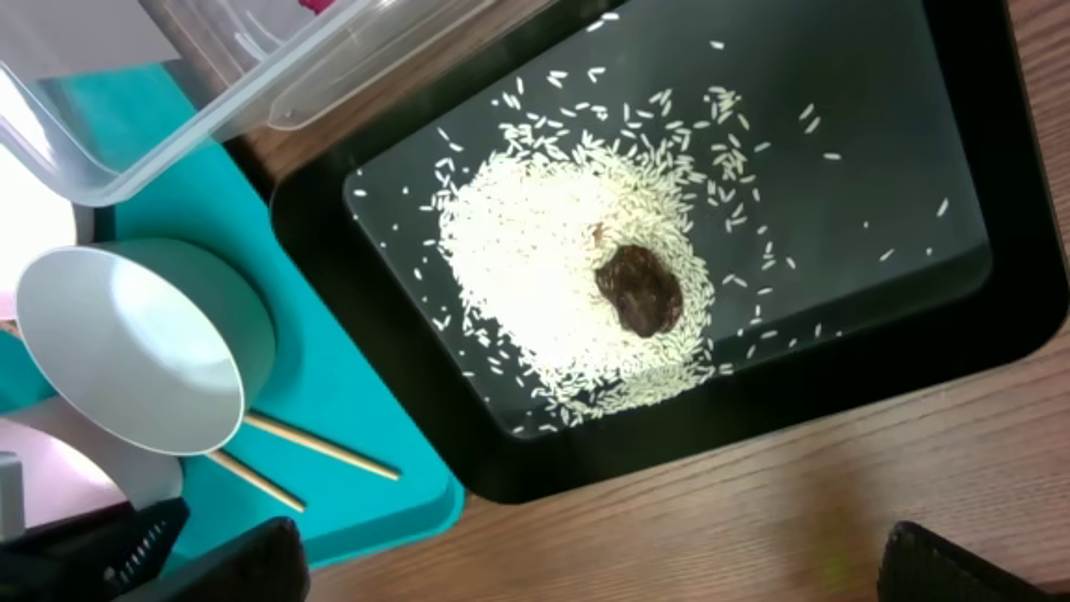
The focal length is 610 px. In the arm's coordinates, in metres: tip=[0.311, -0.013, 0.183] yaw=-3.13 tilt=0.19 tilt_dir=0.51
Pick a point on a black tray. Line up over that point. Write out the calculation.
Black tray: pixel (955, 316)
Spot straight below the gripper: (665, 200)
Offset right in the image ~ 0.124 m
Offset up in the image ~ -0.040 m
Image right, in the arm's axes = (cos(yaw), sin(yaw)) = (cos(-3.13), sin(-3.13)) = (-1.000, -0.012)
Image up, in the arm's axes = (-sin(yaw), cos(yaw)) = (0.012, -1.000)
Move = offset right * image right + offset up * image up = 0.124 * (-1.000, -0.012) + (-0.040) * (0.012, -1.000) = (-0.124, 0.039) m
New position = tip + move = (0.311, -0.013) + (-0.124, 0.039) = (0.187, 0.026) m
Length of the move = sqrt((-0.124)**2 + 0.039**2) = 0.130 m
Lined up already (within 0.02 m)? 0.130 >= 0.02, so no
